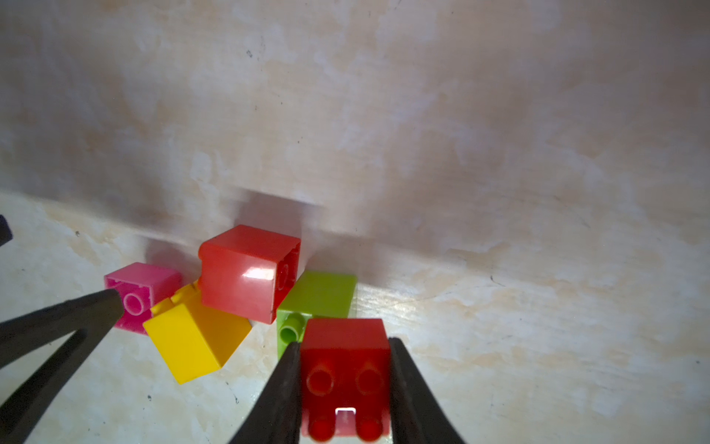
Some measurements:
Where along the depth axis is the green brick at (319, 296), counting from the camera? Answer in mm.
Approximately 121 millimetres.

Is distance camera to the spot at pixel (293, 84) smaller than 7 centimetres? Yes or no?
No.

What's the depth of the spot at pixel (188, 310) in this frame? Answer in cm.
About 12.9 centimetres from the camera.

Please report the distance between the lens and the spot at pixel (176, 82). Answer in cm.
I'd estimate 13.8 centimetres.

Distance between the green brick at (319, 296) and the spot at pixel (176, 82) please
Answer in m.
Somewhere around 0.134 metres.

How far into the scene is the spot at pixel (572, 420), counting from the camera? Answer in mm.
The depth is 137 millimetres.

